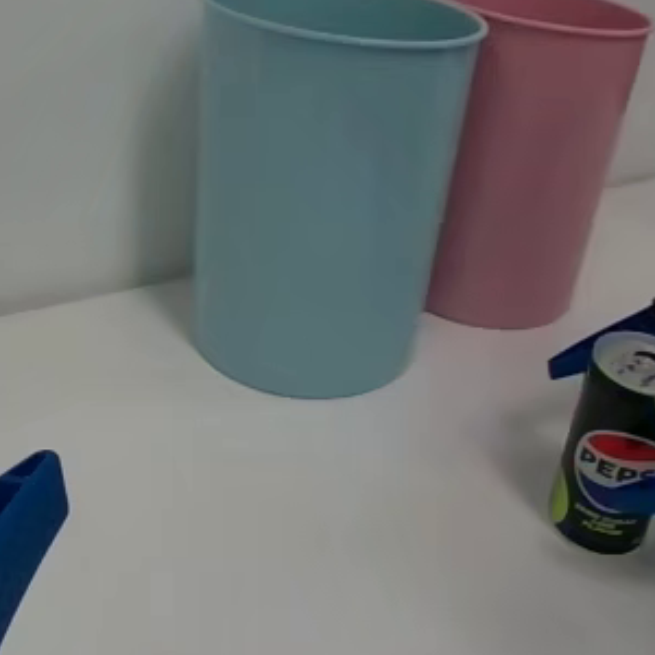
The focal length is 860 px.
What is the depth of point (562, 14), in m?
0.654
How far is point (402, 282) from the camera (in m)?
0.495
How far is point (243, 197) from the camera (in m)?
0.455
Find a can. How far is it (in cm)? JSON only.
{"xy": [634, 409], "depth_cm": 38.6}
